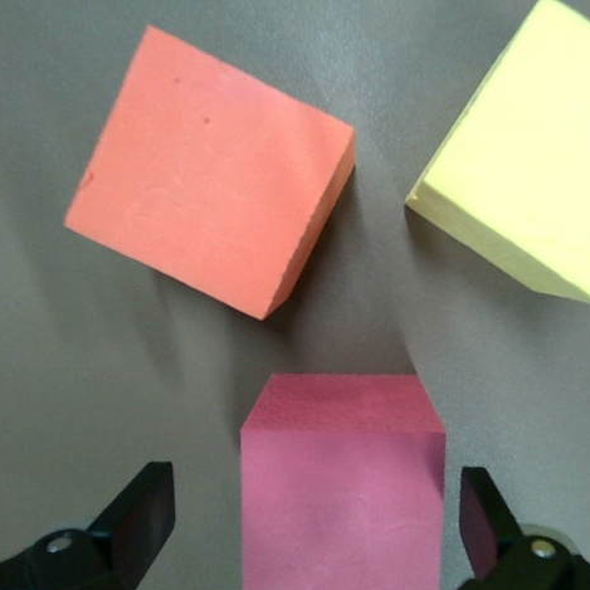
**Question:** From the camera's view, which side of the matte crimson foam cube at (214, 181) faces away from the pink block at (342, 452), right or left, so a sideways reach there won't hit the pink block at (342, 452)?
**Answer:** left

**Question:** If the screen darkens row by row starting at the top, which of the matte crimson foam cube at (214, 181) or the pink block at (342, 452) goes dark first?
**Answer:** the matte crimson foam cube

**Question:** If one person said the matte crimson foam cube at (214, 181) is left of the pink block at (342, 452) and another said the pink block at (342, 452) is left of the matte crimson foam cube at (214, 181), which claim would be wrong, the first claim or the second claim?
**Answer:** the second claim

